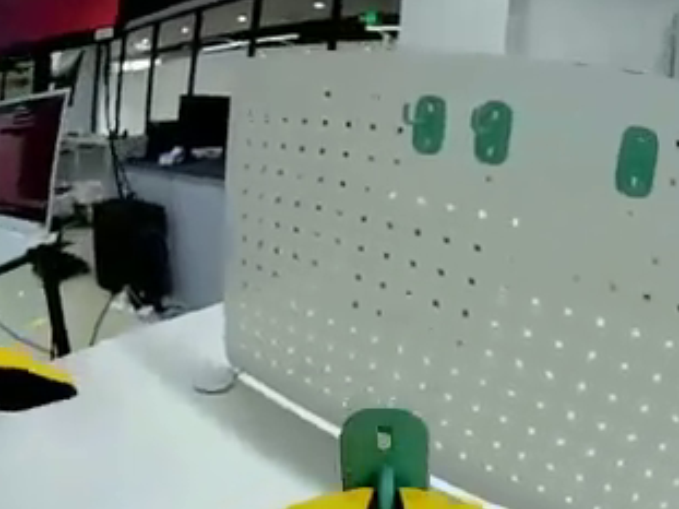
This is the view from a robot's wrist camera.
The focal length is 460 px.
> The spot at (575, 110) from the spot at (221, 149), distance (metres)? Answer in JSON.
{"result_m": 2.880}
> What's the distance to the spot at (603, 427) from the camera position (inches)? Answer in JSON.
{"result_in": 11.1}
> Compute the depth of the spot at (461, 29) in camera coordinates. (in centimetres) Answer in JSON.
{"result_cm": 239.9}
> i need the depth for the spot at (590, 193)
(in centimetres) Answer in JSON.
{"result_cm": 26.8}
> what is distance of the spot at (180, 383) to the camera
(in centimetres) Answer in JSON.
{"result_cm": 52.6}
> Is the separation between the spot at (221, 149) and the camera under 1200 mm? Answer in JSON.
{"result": false}
